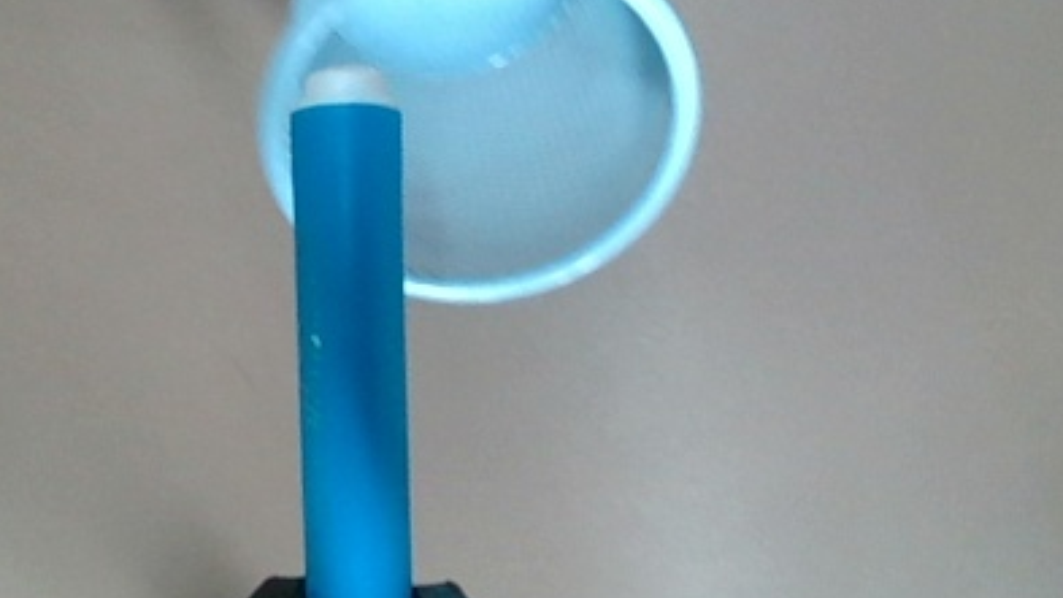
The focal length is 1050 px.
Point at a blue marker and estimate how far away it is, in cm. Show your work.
Location: (344, 120)
Edge pixels: (304, 480), (407, 476)
Size in pixels = sqrt((407 - 304)^2 + (480 - 476)^2) = 103 px
Real size ≈ 1.4 cm
Distance from the camera = focal length * real size / size in pixels = 1050 * 1.4 / 103 = 14.3 cm
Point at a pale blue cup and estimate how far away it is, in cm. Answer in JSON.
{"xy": [458, 12], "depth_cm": 28.6}
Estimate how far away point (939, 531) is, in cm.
48.5
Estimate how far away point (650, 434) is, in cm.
42.2
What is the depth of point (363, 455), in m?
0.141
